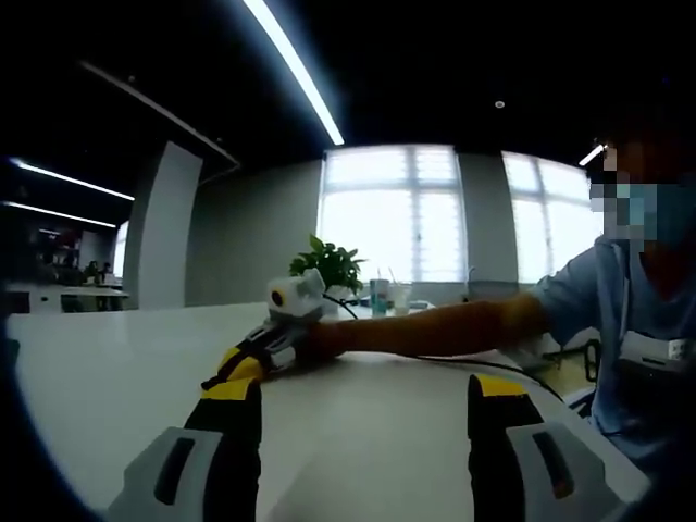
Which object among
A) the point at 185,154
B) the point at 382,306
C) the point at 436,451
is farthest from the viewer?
the point at 185,154

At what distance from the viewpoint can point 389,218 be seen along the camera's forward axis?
2580mm

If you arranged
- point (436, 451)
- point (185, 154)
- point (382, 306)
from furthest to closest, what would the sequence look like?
point (185, 154) → point (382, 306) → point (436, 451)

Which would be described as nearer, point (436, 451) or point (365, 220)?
point (436, 451)

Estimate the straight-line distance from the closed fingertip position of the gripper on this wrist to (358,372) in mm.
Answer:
216

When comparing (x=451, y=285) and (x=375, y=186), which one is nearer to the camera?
(x=451, y=285)

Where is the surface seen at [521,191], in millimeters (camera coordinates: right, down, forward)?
(2003, -1010, 2162)

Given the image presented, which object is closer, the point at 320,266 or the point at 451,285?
the point at 320,266

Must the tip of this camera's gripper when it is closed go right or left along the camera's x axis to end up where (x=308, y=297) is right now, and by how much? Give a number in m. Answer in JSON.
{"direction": "left", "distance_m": 0.067}

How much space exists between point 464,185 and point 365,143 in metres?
1.348

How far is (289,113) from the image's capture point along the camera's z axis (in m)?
2.129

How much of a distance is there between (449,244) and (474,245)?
0.287m

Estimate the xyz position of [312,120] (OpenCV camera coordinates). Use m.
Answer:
(-0.546, -1.867, 2.295)

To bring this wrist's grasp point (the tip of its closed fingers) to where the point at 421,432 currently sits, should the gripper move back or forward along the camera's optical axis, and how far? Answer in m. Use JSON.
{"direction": "forward", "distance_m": 0.037}

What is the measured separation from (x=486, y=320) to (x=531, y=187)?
292.3 cm

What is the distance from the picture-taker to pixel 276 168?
9.425 feet

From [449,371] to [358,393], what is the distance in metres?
0.149

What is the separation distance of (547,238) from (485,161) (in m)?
1.220

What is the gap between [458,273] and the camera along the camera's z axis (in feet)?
7.745

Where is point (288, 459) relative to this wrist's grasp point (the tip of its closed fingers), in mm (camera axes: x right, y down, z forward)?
(-48, 84, -3)

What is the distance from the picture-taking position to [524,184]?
2152mm

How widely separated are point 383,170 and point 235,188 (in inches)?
86.52

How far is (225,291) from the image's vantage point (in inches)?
110.34

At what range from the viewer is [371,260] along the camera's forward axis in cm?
258.4

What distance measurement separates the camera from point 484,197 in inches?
89.05

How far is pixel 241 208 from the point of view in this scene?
2.895m

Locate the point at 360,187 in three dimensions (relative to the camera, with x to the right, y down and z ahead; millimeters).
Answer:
(33, -1064, 2684)
